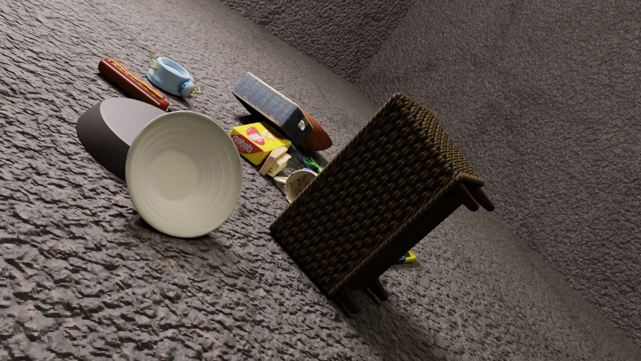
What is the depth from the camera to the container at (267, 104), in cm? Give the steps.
Edge pixels: (237, 83), (309, 134)
Physical span across the view ≈ 23.0 cm
Span in the image = √((309 − 237)² + (134 − 83)²) = 88 px
Focal length ≈ 460 px
Depth = focal length × physical span ÷ span in the image = 460 × 23.0 ÷ 88 = 120.2 cm
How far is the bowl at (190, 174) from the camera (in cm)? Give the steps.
Edge pixels: (183, 110), (183, 238)
Physical span across the view ≈ 18.2 cm
Span in the image = 238 − 110 = 128 px
Depth = focal length × physical span ÷ span in the image = 460 × 18.2 ÷ 128 = 65.4 cm
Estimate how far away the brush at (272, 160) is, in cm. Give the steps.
Edge pixels: (281, 146), (264, 175)
Physical span across the view ≈ 7.5 cm
Span in the image = √((281 − 264)² + (175 − 146)²) = 34 px
Depth = focal length × physical span ÷ span in the image = 460 × 7.5 ÷ 34 = 101.5 cm
